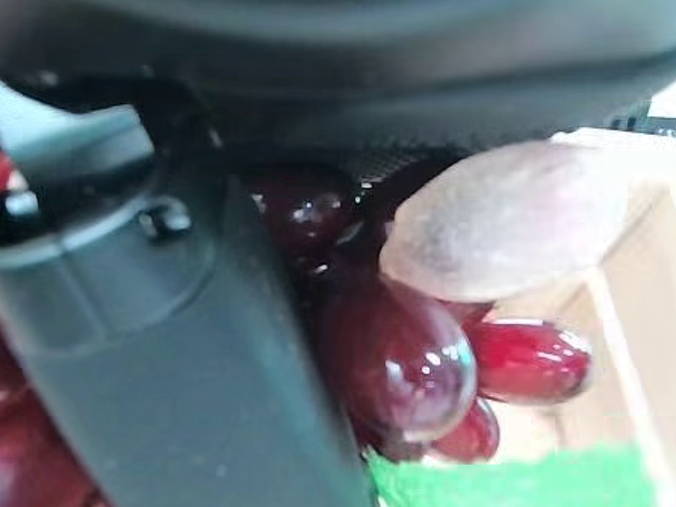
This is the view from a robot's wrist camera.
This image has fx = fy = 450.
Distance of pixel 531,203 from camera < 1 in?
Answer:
no
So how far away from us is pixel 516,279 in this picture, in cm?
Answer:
7.8 cm
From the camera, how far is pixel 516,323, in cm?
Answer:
10.1 cm
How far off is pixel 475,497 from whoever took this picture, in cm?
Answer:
8.2 cm
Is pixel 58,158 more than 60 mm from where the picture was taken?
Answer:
no
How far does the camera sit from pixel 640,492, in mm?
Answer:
79 mm
